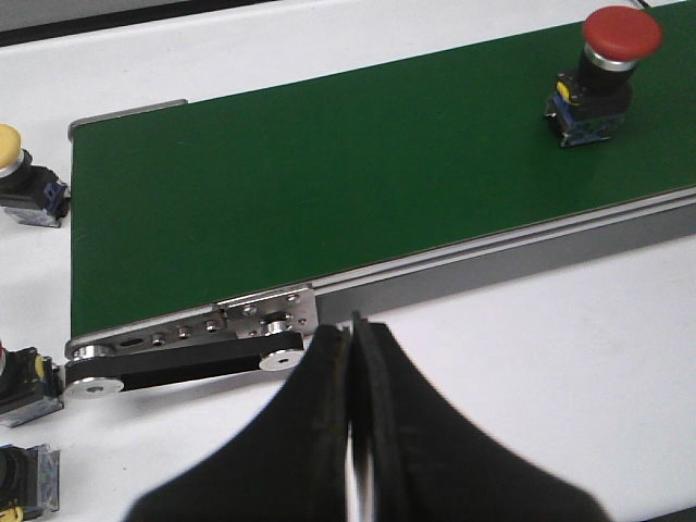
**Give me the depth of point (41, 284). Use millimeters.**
Roughly 372 millimeters from the viewpoint.

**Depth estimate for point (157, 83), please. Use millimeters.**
About 470 millimeters.

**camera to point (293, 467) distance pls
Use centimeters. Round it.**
It's roughly 6 centimeters from the lens.

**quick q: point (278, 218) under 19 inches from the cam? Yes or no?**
Yes.

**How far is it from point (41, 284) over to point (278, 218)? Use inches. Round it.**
About 7 inches, straight-line.

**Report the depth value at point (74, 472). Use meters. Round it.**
About 0.31 meters from the camera.

